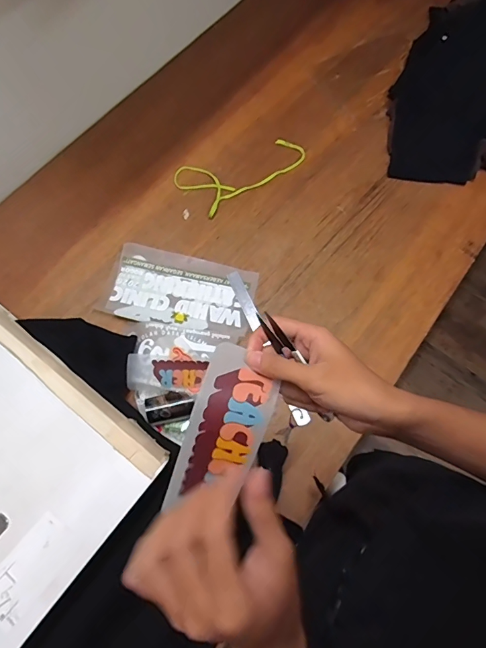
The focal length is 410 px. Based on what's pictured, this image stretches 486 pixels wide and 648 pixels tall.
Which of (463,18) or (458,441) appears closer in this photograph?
(458,441)

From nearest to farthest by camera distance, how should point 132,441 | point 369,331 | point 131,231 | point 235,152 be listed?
point 132,441, point 369,331, point 131,231, point 235,152

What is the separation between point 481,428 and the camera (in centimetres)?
35.3

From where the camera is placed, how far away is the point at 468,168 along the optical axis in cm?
92.6

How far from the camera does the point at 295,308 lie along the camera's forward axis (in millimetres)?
814

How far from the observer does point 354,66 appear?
40.14 inches

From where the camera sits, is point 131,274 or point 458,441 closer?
point 458,441

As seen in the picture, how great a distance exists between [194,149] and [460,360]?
1.291 m

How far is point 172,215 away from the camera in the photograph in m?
0.885

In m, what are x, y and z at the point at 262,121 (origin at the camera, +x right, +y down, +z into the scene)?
(0.046, -0.492, 0.988)

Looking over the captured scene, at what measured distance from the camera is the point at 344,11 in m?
1.173

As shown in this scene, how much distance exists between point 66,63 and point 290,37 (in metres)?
0.605

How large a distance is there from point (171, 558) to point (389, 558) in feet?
0.800

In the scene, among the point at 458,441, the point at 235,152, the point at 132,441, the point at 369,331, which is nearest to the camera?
the point at 458,441

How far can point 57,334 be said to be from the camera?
70.6 cm

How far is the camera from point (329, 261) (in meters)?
0.852

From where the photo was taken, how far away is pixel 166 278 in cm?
83.4

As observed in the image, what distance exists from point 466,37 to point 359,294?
0.720 metres

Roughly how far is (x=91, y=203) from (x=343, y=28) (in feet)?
2.873

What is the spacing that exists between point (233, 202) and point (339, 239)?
24.3cm

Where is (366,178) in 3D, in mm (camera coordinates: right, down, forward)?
(282, -332, 926)

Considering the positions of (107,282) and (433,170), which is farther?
(433,170)

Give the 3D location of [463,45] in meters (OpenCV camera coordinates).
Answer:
(0.529, -0.670, 0.977)
